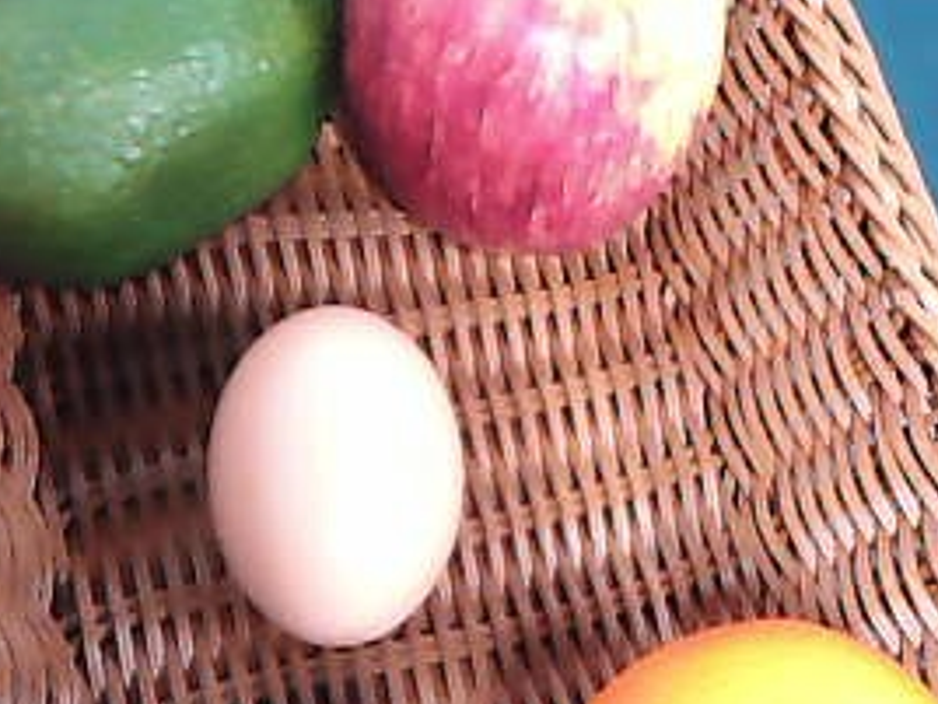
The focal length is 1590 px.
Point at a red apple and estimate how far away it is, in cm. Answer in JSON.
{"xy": [533, 8], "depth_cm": 27.0}
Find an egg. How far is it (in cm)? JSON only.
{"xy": [330, 464], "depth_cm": 26.2}
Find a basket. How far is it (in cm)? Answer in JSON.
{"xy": [736, 411], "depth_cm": 32.2}
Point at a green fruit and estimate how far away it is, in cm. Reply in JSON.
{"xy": [138, 85], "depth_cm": 26.5}
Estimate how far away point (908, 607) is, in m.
0.293
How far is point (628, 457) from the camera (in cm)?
32.1
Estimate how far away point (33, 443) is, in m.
0.288
